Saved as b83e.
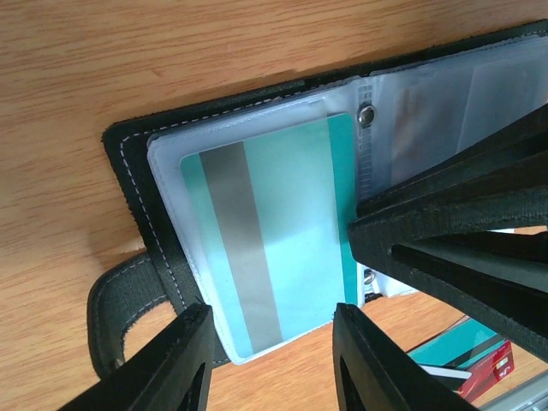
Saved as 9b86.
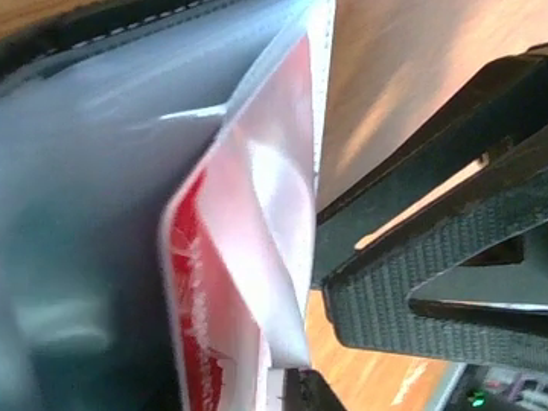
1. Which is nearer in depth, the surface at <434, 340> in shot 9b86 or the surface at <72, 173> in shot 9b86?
The surface at <72, 173> in shot 9b86.
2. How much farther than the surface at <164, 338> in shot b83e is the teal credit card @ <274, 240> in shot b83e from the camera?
4.1 centimeters.
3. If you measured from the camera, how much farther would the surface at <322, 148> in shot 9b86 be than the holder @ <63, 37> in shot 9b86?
7.4 centimeters.
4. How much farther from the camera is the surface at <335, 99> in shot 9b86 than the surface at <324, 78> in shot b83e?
3.9 centimeters.
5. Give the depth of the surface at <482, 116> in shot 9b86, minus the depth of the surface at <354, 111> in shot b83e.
4.3 centimeters.
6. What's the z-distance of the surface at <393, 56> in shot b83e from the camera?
10.7 centimeters.
